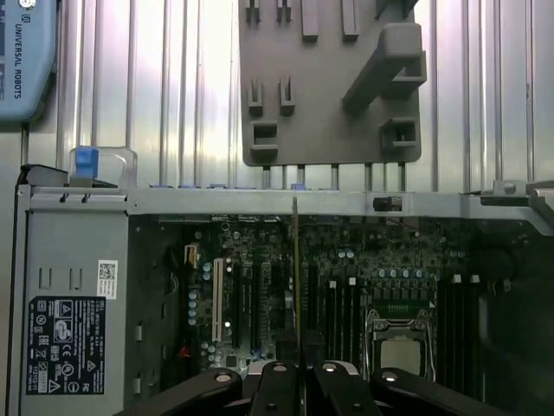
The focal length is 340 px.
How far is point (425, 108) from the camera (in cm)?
40.5
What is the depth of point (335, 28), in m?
0.397
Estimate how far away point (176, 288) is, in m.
0.332
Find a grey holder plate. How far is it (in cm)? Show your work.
Location: (331, 73)
Edge pixels: (241, 82), (422, 82)
Span in pixels = 422 - 241 = 181 px
True span ≈ 19.9 cm
Depth = focal length · true span / span in pixels = 340 · 19.9 / 181 = 37.4 cm
